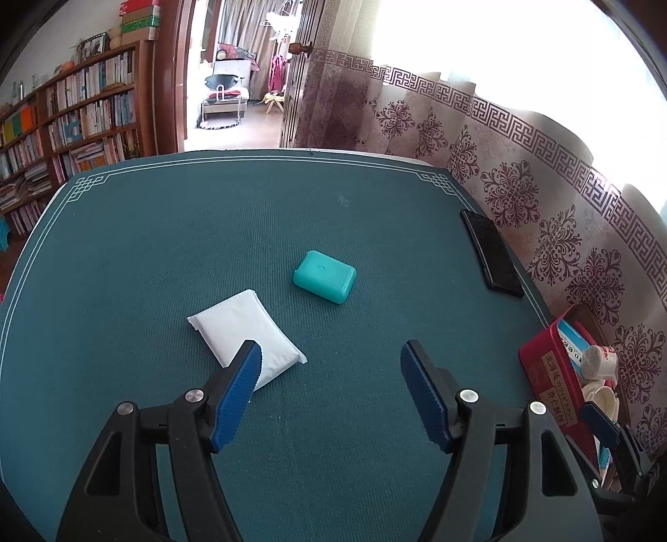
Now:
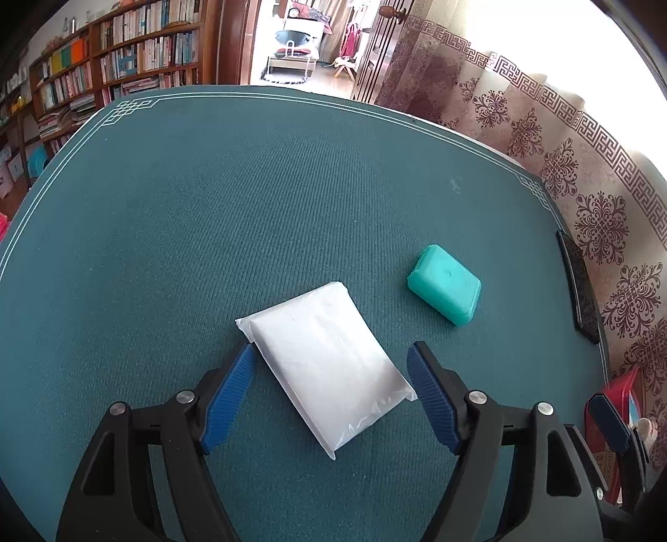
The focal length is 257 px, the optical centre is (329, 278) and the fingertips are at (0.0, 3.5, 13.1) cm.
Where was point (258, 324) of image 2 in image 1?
[199, 318]
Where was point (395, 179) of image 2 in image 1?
[288, 209]
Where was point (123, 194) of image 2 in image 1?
[96, 257]
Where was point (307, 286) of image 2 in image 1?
[226, 296]
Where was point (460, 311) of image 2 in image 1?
[337, 293]
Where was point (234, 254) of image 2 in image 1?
[177, 284]
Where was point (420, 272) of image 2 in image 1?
[298, 271]
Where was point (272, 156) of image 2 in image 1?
[197, 211]
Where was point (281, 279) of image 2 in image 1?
[207, 294]
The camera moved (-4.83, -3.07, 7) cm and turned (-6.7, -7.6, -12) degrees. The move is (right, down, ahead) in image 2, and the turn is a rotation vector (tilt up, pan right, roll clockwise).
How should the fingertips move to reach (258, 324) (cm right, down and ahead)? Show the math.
Match in image 1: (199, 318)
Lens distortion: significant, but it mostly cancels in the depth
With the camera's turn undone = (199, 318) rotated by (6.7, 7.6, 12) degrees = (238, 264)
Shift in y = 264 - 324 = -60 px
Pixels from centre = 264 - 278 = -14 px
Depth = (focal length × move down - pixels from centre × move ahead) / shift = (257 × (-3.07) - (-14) × 7) / (-60) = (-788.99 - (-98)) / (-60) = -690.99 / (-60) = 11.5 cm
Right of the camera = (x - centre x) × depth / focal length = (258 - 329) × 11.5 / 257 = -3.2 cm
Down from the camera = (y - centre y) × depth / focal length = (324 - 278) × 11.5 / 257 = 2.1 cm
Offset = (right, down, depth) - fingertips = (-3.2, 2.1, 11.5) - (0.0, 3.5, 13.1) = (-3.2, -1.4, -1.6) cm
Between the fingers? maybe
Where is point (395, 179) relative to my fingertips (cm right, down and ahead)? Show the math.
Match in image 1: (288, 209)
Lens distortion: too large to triangulate
Depth by eye ≈ 21.6 cm
Right of the camera ≈ 6.0 cm
Down from the camera ≈ -9.1 cm
Offset = (right, down, depth) - fingertips = (6.0, -9.1, 21.6) - (0.0, 3.5, 13.1) = (6.0, -12.6, 8.5) cm
Between the fingers? no
